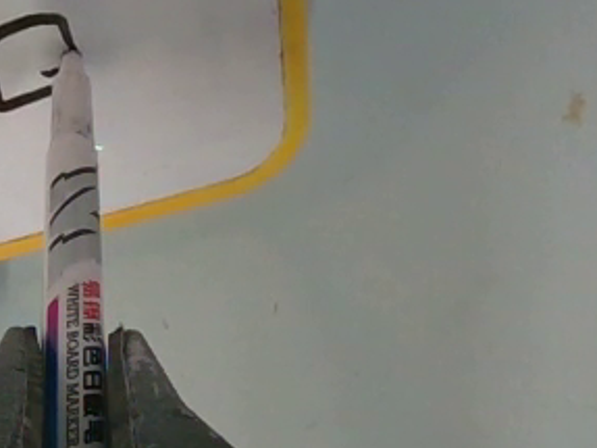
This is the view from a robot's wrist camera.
The depth of pixel (125, 313) is 0.245 metres.
Comparing pixel (552, 294) with pixel (88, 436), the nearer to the camera is pixel (88, 436).
The estimated depth of pixel (169, 349) from the camera is 0.247 metres.
When pixel (28, 157) and pixel (306, 392) are compared by camera distance, the farther is pixel (306, 392).
